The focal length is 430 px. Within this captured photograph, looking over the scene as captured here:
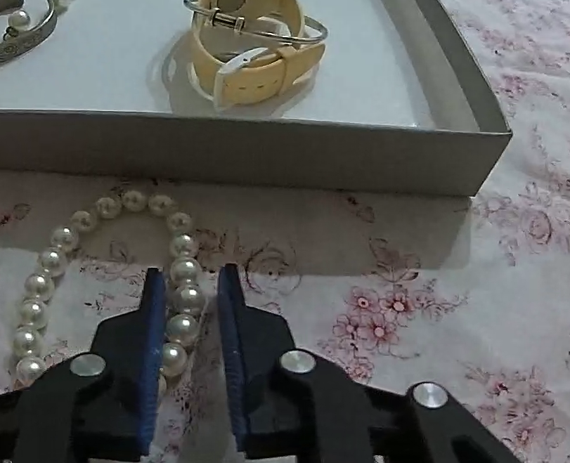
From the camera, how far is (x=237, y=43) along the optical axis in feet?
0.53

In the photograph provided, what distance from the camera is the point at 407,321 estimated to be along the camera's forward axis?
0.14 m

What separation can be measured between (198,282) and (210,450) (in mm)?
52

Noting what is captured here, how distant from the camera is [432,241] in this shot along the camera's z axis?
5.97 inches

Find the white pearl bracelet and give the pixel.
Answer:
[60,251]

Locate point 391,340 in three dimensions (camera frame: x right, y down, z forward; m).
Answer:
(0.034, 0.034, 0.131)

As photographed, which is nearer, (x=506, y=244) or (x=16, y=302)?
(x=16, y=302)

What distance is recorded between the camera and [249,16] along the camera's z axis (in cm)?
19.6

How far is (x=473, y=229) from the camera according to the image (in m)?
0.16

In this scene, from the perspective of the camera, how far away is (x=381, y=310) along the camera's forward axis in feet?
0.45

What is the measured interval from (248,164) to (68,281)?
0.231 feet

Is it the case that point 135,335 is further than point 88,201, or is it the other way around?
point 88,201

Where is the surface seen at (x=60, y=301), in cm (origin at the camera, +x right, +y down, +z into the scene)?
(-6.9, 2.4, 12.2)

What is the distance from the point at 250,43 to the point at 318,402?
13.9 centimetres

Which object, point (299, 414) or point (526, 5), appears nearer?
point (299, 414)

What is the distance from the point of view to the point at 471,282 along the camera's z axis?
0.475ft

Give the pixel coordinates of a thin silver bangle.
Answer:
[263,26]

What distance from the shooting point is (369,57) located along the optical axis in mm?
204

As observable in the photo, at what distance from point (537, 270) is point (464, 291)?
0.04 meters
